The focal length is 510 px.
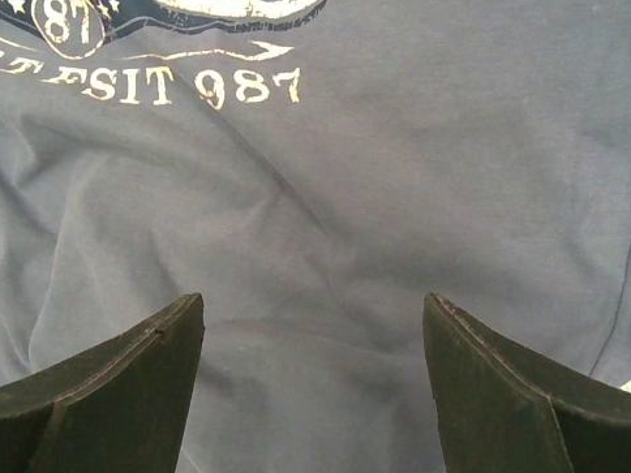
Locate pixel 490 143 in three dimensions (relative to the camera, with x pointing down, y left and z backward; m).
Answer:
(-0.035, -0.066, -0.193)

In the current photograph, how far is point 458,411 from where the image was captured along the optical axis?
0.370ft

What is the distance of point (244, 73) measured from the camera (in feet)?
0.661

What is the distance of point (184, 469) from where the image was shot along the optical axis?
0.236m

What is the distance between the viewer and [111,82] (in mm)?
232

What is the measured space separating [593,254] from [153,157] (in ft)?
0.597

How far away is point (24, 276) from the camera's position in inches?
9.60

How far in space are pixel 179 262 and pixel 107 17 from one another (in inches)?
4.38

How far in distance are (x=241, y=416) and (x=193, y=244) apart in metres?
0.078

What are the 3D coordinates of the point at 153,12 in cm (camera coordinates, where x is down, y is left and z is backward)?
(-9.4, 6.8, -21.4)

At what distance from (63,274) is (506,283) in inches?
7.58

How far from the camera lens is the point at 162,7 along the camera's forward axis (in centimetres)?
21.5

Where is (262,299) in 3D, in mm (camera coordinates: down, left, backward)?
(27, 23, -222)

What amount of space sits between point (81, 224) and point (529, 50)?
0.201 meters

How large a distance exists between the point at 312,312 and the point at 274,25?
0.119 m

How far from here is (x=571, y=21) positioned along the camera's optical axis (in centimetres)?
18.1

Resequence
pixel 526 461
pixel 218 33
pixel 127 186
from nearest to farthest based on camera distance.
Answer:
pixel 526 461 < pixel 218 33 < pixel 127 186

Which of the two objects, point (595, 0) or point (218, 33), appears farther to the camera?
point (218, 33)

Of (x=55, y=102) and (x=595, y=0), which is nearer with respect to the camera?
(x=595, y=0)

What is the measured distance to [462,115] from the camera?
0.194 metres

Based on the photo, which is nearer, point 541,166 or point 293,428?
point 541,166

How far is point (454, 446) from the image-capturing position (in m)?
0.116

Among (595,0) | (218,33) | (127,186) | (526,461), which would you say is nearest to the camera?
(526,461)
